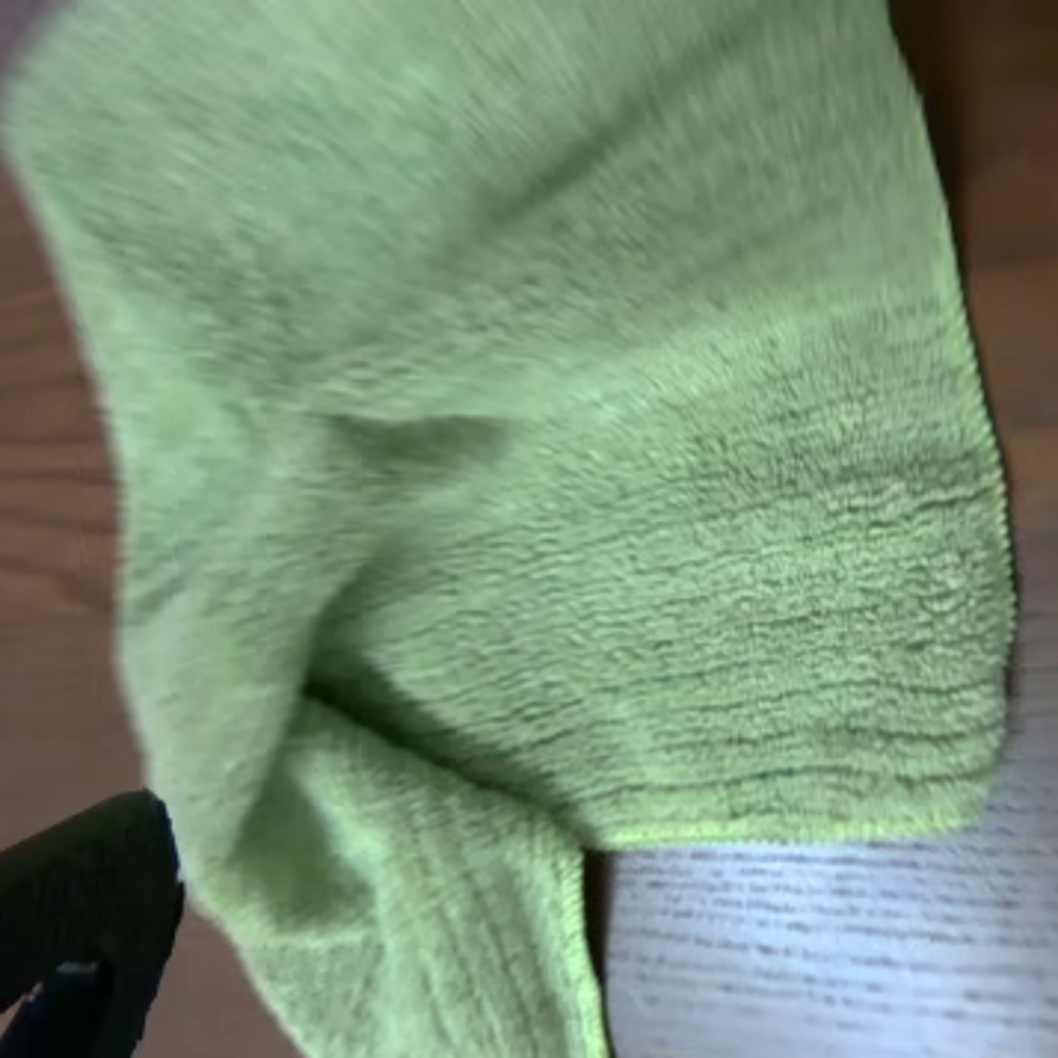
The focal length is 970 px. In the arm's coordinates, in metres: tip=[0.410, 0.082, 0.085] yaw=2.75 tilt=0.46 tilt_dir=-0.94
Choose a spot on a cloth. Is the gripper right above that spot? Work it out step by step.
Cloth: pixel (463, 179)
Going straight down, the gripper lands at: (831, 636)
Error right in the picture ≈ -0.076 m
Error up in the picture ≈ 0.083 m
Picture right, in the arm's axes = (cos(yaw), sin(yaw)) = (cos(2.75), sin(2.75)) = (-0.924, 0.382)
Picture up, in the arm's axes = (-sin(yaw), cos(yaw)) = (-0.382, -0.924)
Move = error right · picture right + error up · picture up = -0.076 · (-0.924, 0.382) + 0.083 · (-0.382, -0.924) = (0.039, -0.106) m
Target = tip + move = (0.410, 0.082) + (0.039, -0.106) = (0.449, -0.024) m
Distance to move = √(0.039² + (-0.106)²) = 0.113 m
Lined up (within 0.02 m)? 0.113 ≥ 0.02, so no
